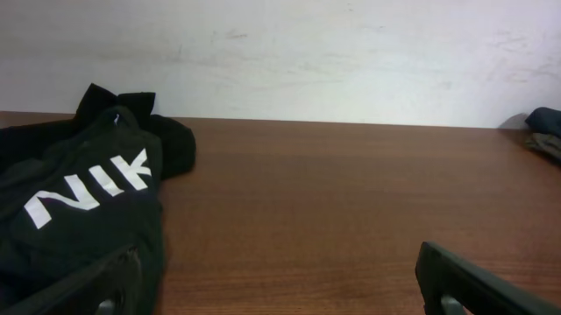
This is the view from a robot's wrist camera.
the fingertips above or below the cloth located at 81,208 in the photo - Below.
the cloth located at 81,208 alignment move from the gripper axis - 22.5 cm left; 11.9 cm down.
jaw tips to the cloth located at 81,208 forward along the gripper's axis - 18.8 cm.
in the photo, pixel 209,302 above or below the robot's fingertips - Below.
